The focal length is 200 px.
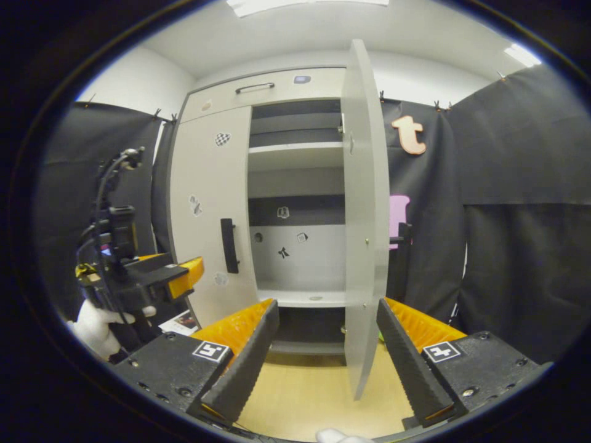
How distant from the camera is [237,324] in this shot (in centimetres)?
10.0

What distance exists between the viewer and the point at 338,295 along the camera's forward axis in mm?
426

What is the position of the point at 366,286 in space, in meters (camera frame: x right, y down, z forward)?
(0.064, 0.068, 0.162)

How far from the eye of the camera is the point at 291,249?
0.579 metres

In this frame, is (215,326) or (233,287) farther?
(233,287)

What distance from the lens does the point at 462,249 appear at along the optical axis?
0.485 meters

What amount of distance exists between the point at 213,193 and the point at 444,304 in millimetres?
826

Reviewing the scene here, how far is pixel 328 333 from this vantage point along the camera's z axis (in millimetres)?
441

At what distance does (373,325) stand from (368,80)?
24.5 centimetres

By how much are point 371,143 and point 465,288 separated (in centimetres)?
73.8

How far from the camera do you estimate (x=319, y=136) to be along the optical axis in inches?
19.77

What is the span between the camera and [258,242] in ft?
1.942

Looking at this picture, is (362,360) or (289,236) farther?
(289,236)

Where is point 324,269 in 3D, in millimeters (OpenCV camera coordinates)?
(84, 164, 571)

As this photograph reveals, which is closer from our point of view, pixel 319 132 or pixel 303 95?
pixel 303 95

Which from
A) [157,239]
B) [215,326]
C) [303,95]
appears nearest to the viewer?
[215,326]

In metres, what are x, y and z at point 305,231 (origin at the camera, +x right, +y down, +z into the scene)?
(0.029, 0.031, 0.569)

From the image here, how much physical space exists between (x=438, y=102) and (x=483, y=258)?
0.681 meters

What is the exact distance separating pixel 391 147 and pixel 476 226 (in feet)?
1.338

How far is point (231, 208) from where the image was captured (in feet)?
1.188

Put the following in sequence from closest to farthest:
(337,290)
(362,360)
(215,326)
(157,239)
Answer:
1. (215,326)
2. (362,360)
3. (337,290)
4. (157,239)

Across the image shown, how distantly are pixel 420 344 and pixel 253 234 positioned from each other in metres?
0.562

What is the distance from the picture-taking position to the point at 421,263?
512 mm
